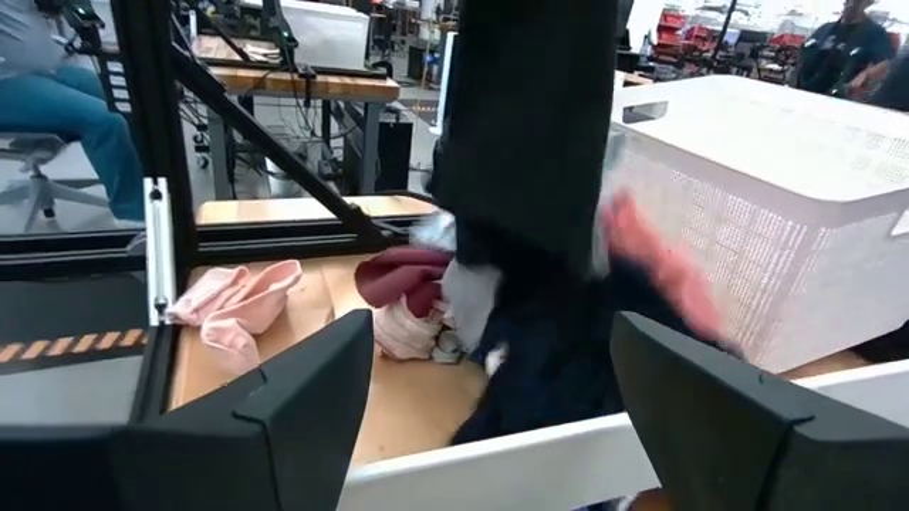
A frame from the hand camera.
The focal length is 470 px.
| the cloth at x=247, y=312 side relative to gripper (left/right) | left |
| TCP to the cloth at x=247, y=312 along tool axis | 27 cm |
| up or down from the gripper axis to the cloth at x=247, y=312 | down |
